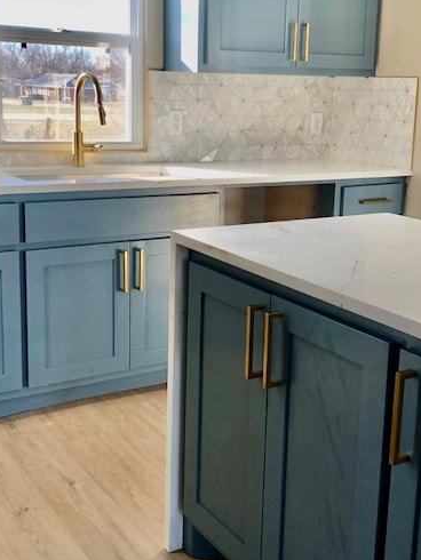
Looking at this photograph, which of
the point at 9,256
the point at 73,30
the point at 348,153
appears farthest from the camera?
the point at 348,153

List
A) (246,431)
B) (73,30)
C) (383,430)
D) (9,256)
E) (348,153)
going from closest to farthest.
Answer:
(383,430) → (246,431) → (9,256) → (73,30) → (348,153)

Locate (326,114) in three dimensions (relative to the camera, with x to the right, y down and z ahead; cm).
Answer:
(65, -92, 431)

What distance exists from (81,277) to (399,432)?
1.91 meters

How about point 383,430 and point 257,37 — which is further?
point 257,37

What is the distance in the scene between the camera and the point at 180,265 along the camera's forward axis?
2064mm

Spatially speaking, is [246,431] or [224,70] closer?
[246,431]

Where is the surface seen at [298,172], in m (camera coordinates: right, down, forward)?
(0.40, -0.49, 3.55)

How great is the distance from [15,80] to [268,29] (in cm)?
118

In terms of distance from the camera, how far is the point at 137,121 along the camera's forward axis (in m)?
3.70

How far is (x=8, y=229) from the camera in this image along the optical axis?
9.43 ft

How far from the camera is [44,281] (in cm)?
300

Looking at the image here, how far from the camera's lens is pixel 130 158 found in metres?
3.70

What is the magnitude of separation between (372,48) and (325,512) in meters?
2.90

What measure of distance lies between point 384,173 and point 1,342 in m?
1.96

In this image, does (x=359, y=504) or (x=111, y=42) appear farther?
(x=111, y=42)

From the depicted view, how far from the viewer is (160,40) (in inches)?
144

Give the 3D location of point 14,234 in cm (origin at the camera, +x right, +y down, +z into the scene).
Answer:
(-72, -17, 289)

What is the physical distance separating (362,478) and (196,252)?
0.75 meters

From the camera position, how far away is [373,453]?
148cm

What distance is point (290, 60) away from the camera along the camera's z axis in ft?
12.2

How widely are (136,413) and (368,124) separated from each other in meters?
1.99

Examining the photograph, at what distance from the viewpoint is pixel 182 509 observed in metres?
2.22
